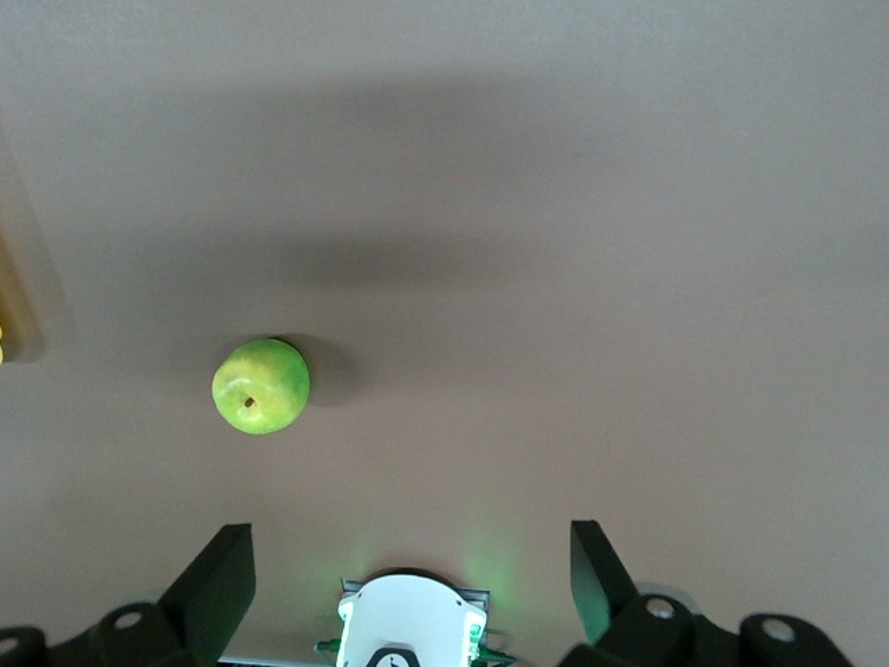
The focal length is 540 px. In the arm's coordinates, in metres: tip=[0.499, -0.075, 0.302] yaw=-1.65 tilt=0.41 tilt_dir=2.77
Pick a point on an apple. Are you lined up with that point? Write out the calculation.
Apple: at (260, 385)
Going straight down, the gripper lands at: (477, 223)
Gap right in the picture ≈ -0.176 m
Gap up in the picture ≈ -0.124 m
Picture right, in the arm's axes = (cos(yaw), sin(yaw)) = (cos(-1.65), sin(-1.65)) = (-0.079, -0.997)
Picture up, in the arm's axes = (-sin(yaw), cos(yaw)) = (0.997, -0.079)
Move = gap right × picture right + gap up × picture up = -0.176 × (-0.079, -0.997) + (-0.124) × (0.997, -0.079) = (-0.110, 0.185) m
Goal = tip + move = (0.499, -0.075) + (-0.110, 0.185) = (0.389, 0.110) m
Distance to move = √((-0.110)² + 0.185²) = 0.215 m
Lined up (within 0.02 m)? 0.215 ≥ 0.02, so no
